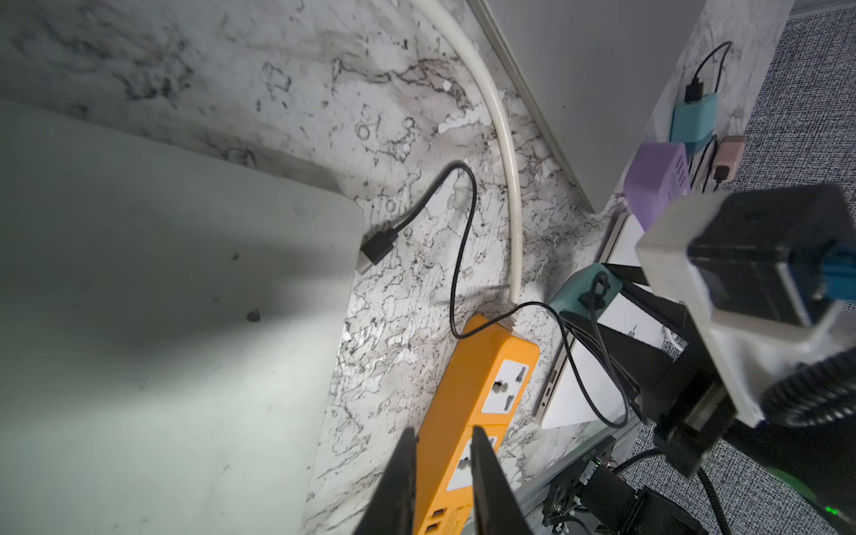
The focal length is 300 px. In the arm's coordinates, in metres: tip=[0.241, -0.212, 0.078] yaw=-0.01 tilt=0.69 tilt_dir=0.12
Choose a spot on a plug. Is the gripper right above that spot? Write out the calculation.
Plug: pixel (378, 245)
Spot straight below the gripper: (347, 341)
Error right in the image ≈ 0.018 m
Error up in the image ≈ 0.042 m
Image right, in the arm's axes = (cos(yaw), sin(yaw)) = (cos(-0.01), sin(-0.01)) = (1.000, -0.010)
Image up, in the arm's axes = (-sin(yaw), cos(yaw)) = (0.010, 1.000)
Move = error right × image right + error up × image up = 0.018 × (1.000, -0.010) + 0.042 × (0.010, 1.000) = (0.018, 0.042) m
Target = tip + move = (0.241, -0.212) + (0.018, 0.042) = (0.259, -0.170) m
Length of the move = √(0.018² + 0.042²) = 0.046 m
Lined up (within 0.02 m)? 0.046 ≥ 0.02, so no
